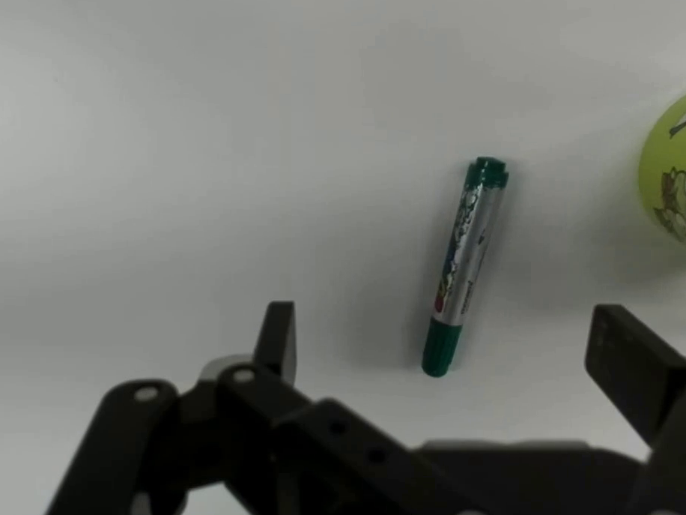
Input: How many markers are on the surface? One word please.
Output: One
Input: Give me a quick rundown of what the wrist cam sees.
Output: A marker with a silver barrel and green ends is lying on a plain, pale surface. A rounded yellow-green object with dark printed drawings is cut off at the right edge. Black gripper parts fill much of the bottom of the frame.
Input: The marker located at <469, 249> is how far from the camera?
Output: About 275 mm.
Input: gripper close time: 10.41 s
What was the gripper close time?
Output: The gripper close time was 10.41 s.
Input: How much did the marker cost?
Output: The photo doesn't show a price, so I can't tell what it cost.
